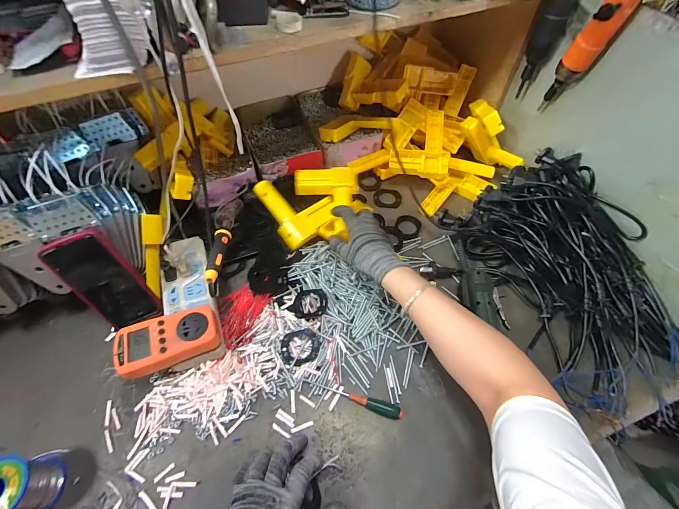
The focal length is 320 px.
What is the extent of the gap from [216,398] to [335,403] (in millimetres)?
169

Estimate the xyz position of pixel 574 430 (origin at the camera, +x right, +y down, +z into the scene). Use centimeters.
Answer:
(21.9, 16.3, 29.5)

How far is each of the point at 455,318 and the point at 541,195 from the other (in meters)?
0.313

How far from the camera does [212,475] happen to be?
0.411m

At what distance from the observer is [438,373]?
47.8 cm

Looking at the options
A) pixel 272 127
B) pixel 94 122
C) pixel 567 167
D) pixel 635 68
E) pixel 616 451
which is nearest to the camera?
pixel 635 68

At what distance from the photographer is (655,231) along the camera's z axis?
0.497 meters

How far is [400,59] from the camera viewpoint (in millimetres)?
699

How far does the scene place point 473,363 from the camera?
37.9 cm

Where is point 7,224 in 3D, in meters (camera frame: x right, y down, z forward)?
(-0.415, -0.038, 0.397)

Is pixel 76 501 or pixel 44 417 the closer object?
pixel 76 501

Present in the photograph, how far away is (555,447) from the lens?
0.883 feet

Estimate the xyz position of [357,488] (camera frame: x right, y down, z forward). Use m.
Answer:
(0.023, 0.297, 0.403)

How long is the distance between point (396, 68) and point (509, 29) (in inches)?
8.67

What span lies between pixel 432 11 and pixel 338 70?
305 millimetres

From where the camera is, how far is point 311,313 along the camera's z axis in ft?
1.708

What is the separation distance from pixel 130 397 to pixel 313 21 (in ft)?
1.955

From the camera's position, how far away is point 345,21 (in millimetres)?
438

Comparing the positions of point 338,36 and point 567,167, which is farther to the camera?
point 567,167

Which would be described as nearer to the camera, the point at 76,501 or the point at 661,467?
the point at 76,501

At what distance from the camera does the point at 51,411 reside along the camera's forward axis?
45.6 centimetres

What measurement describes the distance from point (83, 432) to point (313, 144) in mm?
619

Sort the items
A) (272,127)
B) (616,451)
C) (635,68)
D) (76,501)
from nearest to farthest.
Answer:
(76,501) < (635,68) < (272,127) < (616,451)
